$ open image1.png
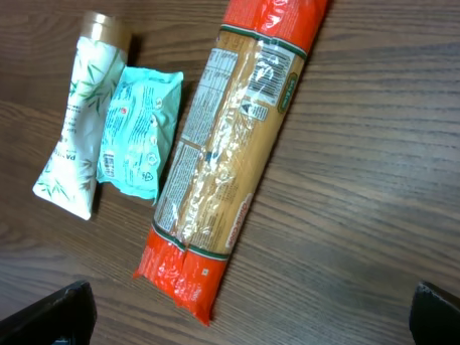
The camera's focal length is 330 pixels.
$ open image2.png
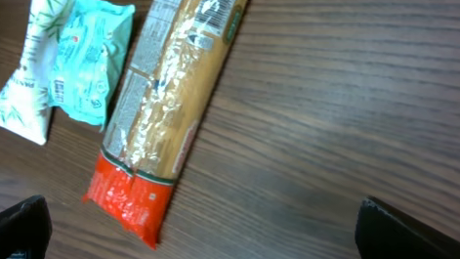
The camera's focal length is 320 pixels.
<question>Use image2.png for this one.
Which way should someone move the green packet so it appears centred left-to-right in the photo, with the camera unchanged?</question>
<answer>Right</answer>
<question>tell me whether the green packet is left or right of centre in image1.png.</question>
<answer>Left</answer>
